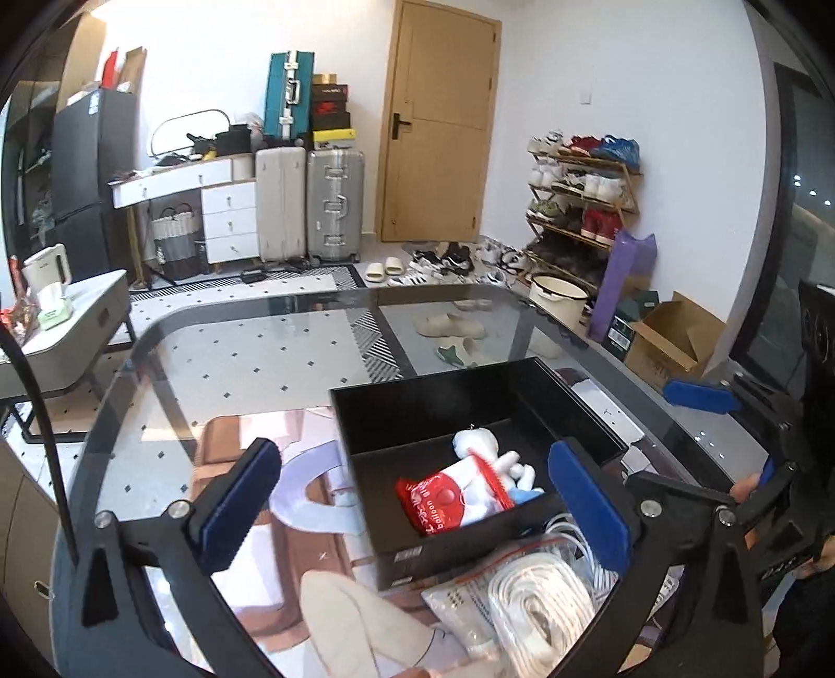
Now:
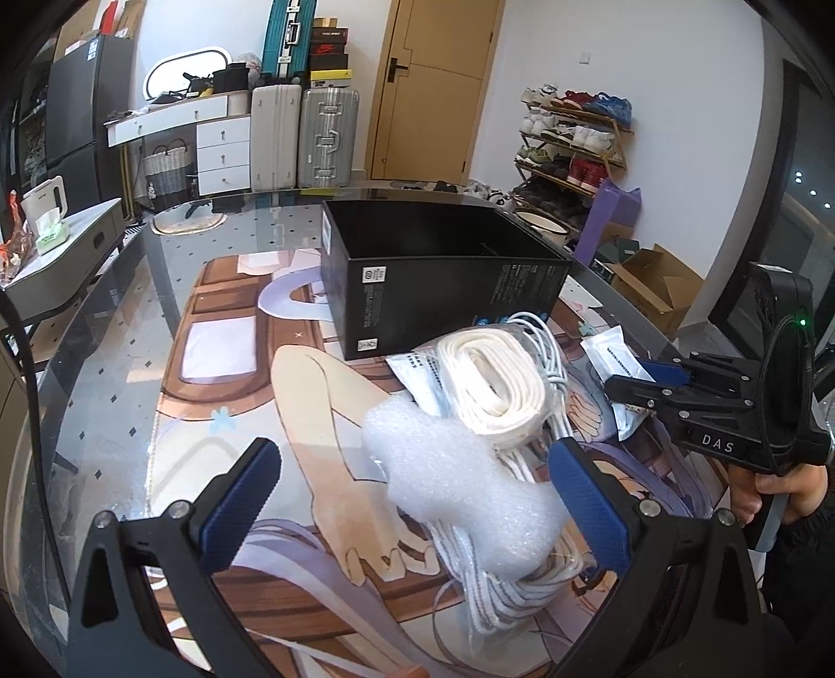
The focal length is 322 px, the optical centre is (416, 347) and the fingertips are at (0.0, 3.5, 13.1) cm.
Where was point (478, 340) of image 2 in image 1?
[530, 579]
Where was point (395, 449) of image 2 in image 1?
out of view
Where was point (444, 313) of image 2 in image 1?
[483, 544]
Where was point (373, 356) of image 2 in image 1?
[406, 584]
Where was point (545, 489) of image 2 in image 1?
out of view
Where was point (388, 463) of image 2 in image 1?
out of view
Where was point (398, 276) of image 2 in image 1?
[433, 544]
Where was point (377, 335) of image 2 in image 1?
[412, 573]
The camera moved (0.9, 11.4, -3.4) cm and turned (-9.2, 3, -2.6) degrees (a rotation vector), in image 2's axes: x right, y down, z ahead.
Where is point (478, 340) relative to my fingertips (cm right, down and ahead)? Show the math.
Same point in image 1: (530, 579)
Lens distortion: too large to triangulate
Depth by eye ≈ 18.9 cm
Right of the camera = (x - centre x) × depth / focal length = (478 - 416) × 18.9 / 322 = 3.6 cm
Down from the camera = (y - centre y) × depth / focal length = (340 - 347) × 18.9 / 322 = -0.4 cm
Offset = (right, down, depth) - fingertips = (3.6, -0.4, 18.9) - (0.0, 3.5, 13.1) = (3.6, -3.9, 5.8) cm
Between the fingers? no
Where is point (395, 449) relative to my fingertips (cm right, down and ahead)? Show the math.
Same point in image 1: out of view, so can't triangulate
Depth by eye ≈ 12.4 cm
Right of the camera ≈ -0.8 cm
Down from the camera ≈ 4.1 cm
Offset = (right, down, depth) - fingertips = (-0.8, 4.1, 12.4) - (0.0, 3.5, 13.1) = (-0.8, 0.6, -0.7) cm
Between the fingers? yes
